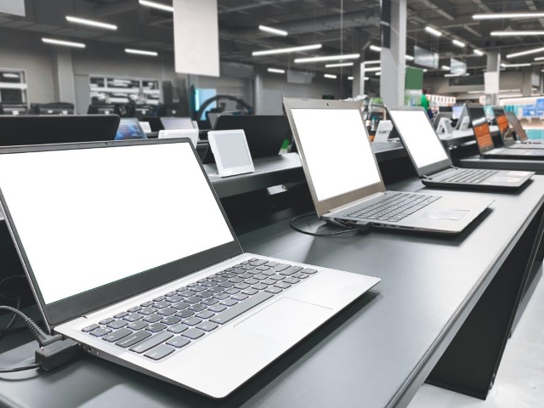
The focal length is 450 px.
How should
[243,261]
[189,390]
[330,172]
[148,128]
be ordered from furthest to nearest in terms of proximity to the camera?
1. [148,128]
2. [330,172]
3. [243,261]
4. [189,390]

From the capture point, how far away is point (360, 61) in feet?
41.8

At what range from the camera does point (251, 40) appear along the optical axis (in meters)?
11.6

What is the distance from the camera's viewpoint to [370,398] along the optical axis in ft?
1.41

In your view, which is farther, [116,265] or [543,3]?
[543,3]

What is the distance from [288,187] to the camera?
4.78 feet

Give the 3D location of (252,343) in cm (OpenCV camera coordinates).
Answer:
(-2, 15, 50)

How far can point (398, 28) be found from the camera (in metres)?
5.67

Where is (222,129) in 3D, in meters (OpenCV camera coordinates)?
(-0.14, -0.21, 1.27)

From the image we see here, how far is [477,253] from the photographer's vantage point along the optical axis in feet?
2.86

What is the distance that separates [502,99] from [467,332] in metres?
7.10

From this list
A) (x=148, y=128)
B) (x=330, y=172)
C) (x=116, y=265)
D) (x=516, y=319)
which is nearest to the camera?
(x=116, y=265)

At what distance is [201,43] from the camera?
324 centimetres

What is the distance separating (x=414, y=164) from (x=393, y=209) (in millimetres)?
520

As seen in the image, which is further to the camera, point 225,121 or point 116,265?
point 225,121

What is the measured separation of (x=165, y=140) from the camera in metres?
0.78

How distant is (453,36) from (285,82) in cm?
616

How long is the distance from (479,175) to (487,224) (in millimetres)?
749

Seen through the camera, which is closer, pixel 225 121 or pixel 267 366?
pixel 267 366

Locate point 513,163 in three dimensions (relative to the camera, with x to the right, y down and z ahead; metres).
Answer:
(1.15, -0.19, 2.15)

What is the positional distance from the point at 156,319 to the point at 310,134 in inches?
26.8

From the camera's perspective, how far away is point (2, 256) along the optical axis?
2.50 feet

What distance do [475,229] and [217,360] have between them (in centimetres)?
80
